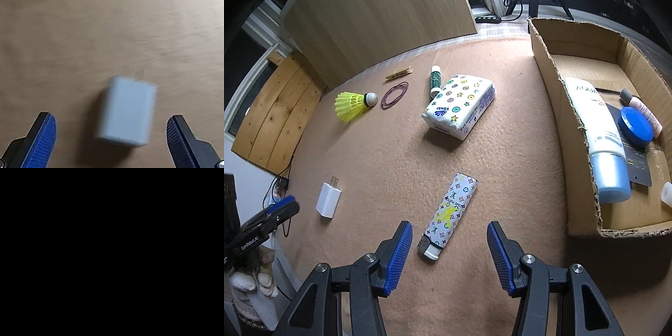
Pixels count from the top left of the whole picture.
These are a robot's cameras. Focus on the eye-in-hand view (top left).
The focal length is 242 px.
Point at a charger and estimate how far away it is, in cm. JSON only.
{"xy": [128, 116], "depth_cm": 16.6}
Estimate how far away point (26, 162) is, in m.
0.08
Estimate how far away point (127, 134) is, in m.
0.16
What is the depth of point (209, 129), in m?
0.20
